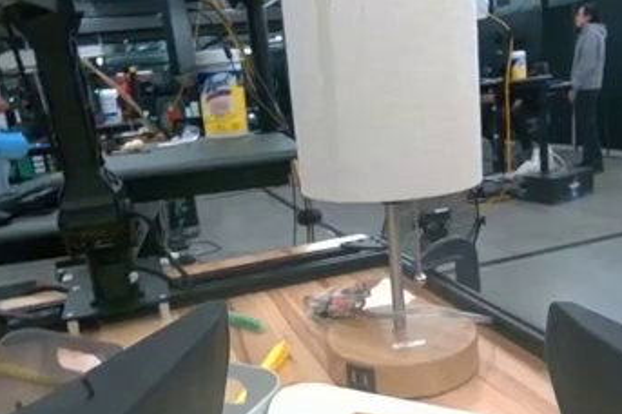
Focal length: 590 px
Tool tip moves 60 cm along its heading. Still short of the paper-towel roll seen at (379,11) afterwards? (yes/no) no
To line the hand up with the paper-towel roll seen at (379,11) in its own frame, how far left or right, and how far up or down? 1.9 cm right and 5.3 cm up
